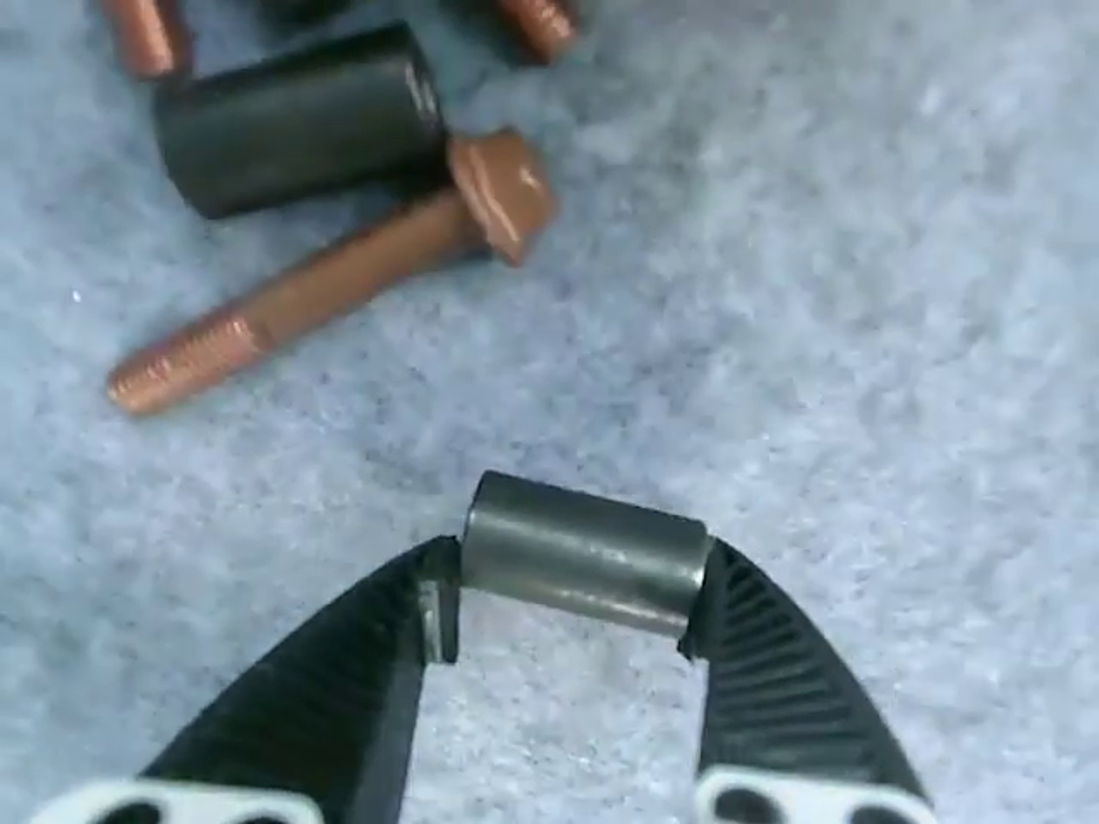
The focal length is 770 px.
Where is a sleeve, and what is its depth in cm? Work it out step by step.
Position in the image: (584, 553)
Edges: (465, 524), (704, 584)
Size in the image = √((704 - 465)² + (584 - 524)²) = 246 px
Physical size ≈ 3.5 cm
Depth = focal length · physical size / size in the image = 770 · 3.5 / 246 = 11.0 cm
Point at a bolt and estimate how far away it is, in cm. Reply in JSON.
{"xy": [328, 284], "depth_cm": 11.1}
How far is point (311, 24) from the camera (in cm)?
10.7
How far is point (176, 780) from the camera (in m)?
0.076
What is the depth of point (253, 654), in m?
0.148
